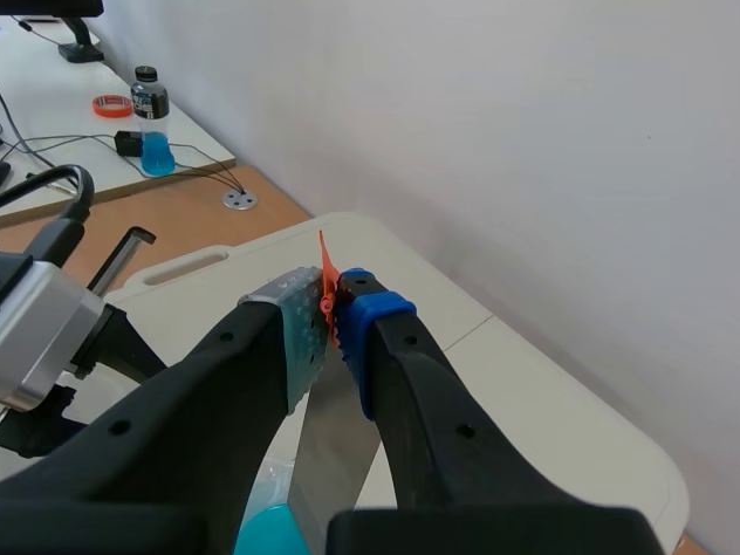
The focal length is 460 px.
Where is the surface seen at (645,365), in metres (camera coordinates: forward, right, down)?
(0.604, 0.370, 0.119)

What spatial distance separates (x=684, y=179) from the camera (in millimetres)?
493

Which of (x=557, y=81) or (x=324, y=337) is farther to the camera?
(x=557, y=81)

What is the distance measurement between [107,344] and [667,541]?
483 millimetres

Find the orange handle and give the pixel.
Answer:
[327,274]

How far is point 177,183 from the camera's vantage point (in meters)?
1.011

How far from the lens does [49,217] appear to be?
86.9 cm

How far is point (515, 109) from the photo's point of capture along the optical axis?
1.962 ft

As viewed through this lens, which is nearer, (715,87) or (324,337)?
(324,337)

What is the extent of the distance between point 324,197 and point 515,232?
0.433 m

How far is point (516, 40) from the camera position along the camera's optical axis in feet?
1.848

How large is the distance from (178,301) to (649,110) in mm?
556

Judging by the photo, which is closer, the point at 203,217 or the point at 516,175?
the point at 516,175

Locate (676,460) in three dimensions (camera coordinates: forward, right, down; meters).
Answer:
(0.623, 0.425, 0.255)

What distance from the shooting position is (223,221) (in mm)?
950

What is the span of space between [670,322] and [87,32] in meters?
1.635

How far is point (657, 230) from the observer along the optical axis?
0.532 m

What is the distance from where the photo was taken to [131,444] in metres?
0.061
